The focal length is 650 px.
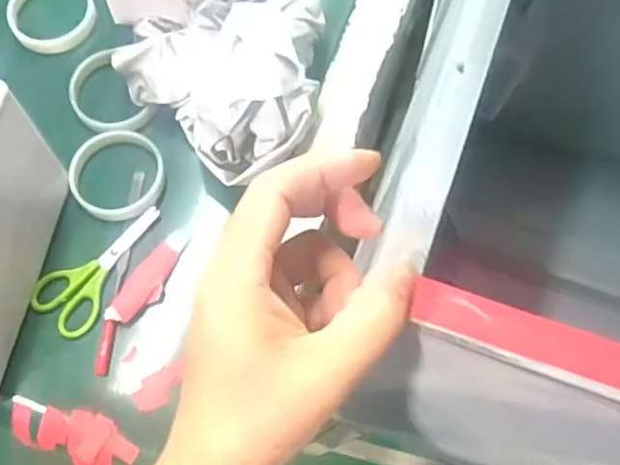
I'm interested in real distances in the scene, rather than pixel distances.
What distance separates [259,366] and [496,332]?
0.085 metres

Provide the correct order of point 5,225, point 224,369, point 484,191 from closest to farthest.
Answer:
point 224,369 < point 5,225 < point 484,191

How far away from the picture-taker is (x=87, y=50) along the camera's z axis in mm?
644

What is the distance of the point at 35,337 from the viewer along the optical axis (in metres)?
0.519

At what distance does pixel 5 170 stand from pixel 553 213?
1.447 feet

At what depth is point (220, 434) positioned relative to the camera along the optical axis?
0.203 m

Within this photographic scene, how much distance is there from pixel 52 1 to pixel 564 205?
1.687 feet

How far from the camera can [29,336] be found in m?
0.520

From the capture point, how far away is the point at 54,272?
54.0 centimetres

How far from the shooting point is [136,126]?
595 mm

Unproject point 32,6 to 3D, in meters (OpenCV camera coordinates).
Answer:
(-0.276, -0.222, 0.633)

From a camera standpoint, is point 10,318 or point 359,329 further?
point 10,318

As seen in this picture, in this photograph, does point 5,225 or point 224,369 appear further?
point 5,225

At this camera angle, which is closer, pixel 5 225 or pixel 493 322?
pixel 493 322

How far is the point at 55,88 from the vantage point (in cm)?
63.1

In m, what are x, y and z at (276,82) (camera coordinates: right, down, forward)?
(-0.029, -0.118, 0.525)

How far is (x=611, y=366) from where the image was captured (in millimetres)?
228

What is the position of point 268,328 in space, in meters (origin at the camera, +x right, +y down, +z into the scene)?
(-0.014, 0.030, 0.203)

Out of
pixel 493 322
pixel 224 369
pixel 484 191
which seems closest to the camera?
pixel 224 369

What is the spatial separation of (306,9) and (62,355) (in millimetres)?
362

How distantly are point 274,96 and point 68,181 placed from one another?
197mm

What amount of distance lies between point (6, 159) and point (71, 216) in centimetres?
10.4

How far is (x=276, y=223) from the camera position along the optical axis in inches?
8.34
